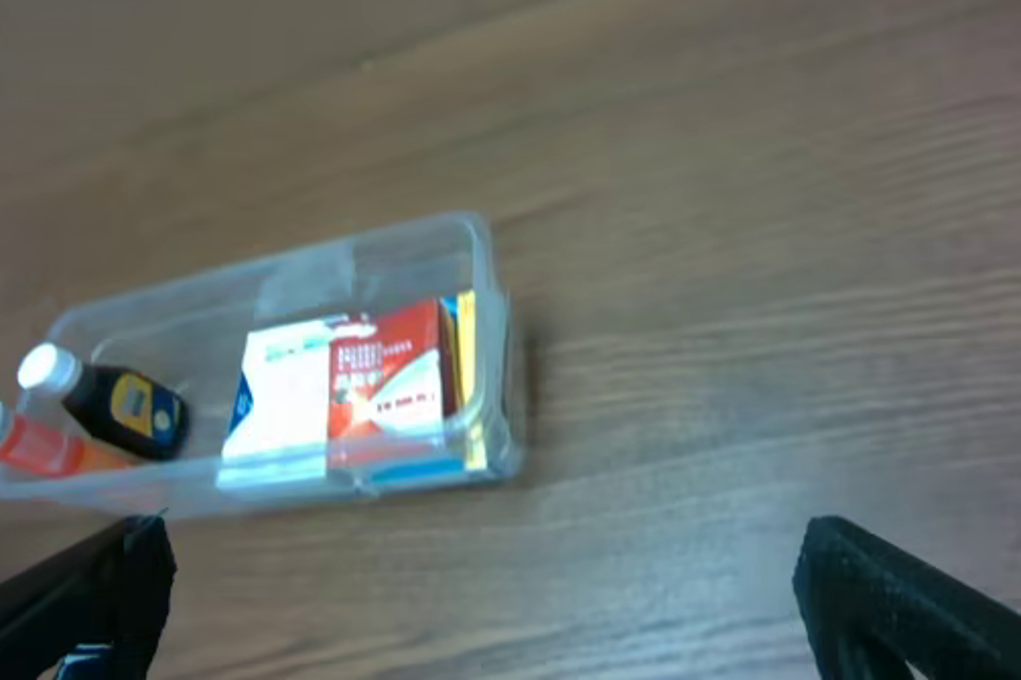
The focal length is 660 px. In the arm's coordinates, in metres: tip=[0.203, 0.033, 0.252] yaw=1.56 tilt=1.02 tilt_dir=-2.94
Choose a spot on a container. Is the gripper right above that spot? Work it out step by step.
Container: at (167, 331)
Going straight down, the gripper lands at: (660, 670)
Gap right in the image ≈ -0.305 m
Gap up in the image ≈ 0.211 m
Image right, in the arm's axes = (cos(yaw), sin(yaw)) = (cos(1.56), sin(1.56)) = (0.011, 1.000)
Image up, in the arm's axes = (-sin(yaw), cos(yaw)) = (-1.000, 0.011)
Move = gap right * image right + gap up * image up = -0.305 * (0.011, 1.000) + 0.211 * (-1.000, 0.011) = (-0.214, -0.303) m
New position = tip + move = (0.203, 0.033) + (-0.214, -0.303) = (-0.011, -0.270) m
Distance to move = sqrt((-0.214)^2 + (-0.303)^2) = 0.371 m
Lined up (within 0.02 m)? 0.371 >= 0.02, so no
